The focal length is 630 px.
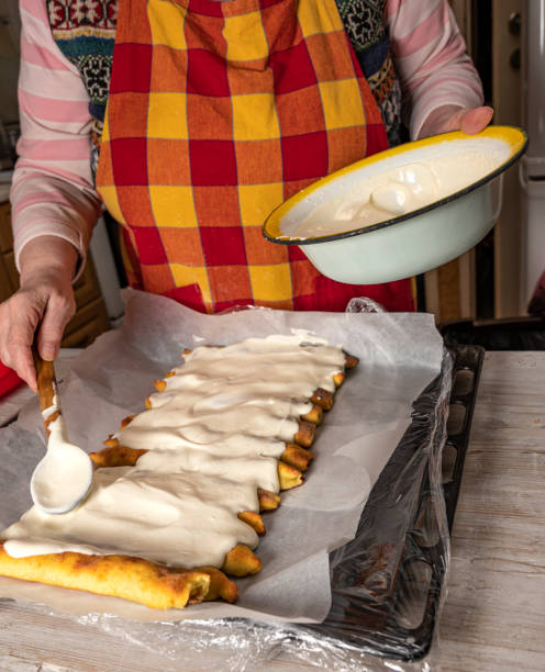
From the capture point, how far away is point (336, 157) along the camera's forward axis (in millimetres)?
1194

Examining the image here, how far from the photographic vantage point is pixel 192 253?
128cm

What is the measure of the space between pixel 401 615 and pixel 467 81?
100cm

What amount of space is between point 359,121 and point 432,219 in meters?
0.47

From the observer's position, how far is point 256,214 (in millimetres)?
1230

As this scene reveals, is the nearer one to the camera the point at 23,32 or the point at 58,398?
the point at 58,398

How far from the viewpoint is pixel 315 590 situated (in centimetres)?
70

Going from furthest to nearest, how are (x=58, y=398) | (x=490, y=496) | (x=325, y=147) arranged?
(x=325, y=147)
(x=58, y=398)
(x=490, y=496)

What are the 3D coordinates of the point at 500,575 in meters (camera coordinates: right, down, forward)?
(0.26, 0.27, 0.70)

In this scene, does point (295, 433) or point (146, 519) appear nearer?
point (146, 519)

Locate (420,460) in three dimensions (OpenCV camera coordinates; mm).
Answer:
(213, 180, 900)

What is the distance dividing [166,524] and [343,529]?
231 millimetres

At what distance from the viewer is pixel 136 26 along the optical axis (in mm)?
1179

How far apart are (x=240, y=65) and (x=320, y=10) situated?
18cm

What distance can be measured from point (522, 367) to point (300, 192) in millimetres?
505

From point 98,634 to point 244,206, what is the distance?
2.62 feet

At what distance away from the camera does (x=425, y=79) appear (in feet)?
4.18

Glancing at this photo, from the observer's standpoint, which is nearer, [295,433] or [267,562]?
[267,562]

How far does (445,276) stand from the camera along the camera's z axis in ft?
9.55

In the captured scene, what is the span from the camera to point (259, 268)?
1.27 metres

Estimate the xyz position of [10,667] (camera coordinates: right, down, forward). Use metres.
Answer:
(-0.29, 0.36, 0.69)

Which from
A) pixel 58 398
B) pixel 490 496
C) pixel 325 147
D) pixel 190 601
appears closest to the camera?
pixel 190 601

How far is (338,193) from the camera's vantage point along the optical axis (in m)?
1.01
